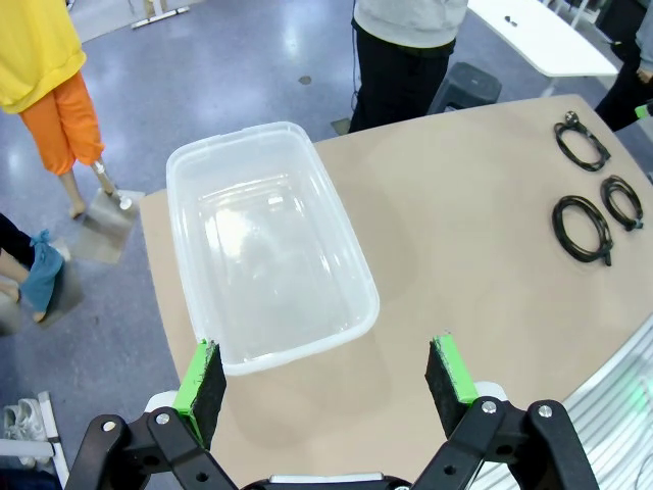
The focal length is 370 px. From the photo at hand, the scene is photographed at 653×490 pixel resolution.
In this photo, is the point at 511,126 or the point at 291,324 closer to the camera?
the point at 291,324

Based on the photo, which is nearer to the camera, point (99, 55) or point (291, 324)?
point (291, 324)

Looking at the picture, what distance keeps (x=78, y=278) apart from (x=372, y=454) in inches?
60.79

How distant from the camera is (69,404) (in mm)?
1163

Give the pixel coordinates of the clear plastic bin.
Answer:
(346,228)

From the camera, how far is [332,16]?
2447 millimetres

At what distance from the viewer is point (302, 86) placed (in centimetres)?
202.5

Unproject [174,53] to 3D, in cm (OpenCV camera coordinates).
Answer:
(-104.1, -137.1, 215.9)

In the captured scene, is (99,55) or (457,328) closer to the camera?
(457,328)

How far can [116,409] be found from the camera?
1189 millimetres

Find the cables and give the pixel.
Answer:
(560, 218)

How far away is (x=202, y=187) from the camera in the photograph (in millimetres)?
561

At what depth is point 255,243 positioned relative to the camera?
55.7cm

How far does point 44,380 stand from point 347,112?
2.01 metres

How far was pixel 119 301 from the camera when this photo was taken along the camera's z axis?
1391 mm

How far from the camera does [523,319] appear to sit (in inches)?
21.14

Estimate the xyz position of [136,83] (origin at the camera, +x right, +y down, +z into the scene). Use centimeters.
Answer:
(-122.5, -109.2, 200.6)

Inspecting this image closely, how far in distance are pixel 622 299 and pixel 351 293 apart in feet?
1.85

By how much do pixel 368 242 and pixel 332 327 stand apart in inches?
5.93
